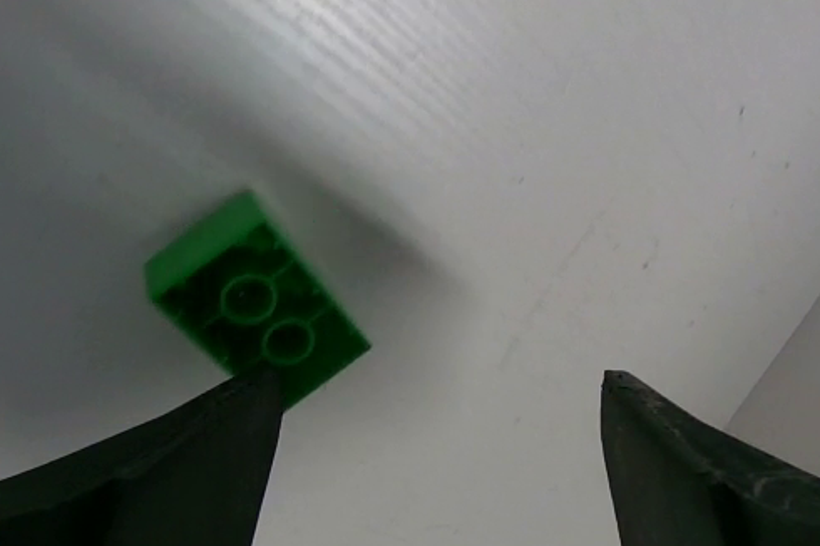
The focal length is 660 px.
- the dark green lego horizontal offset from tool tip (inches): left: 1.9
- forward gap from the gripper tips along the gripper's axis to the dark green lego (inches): 0.8
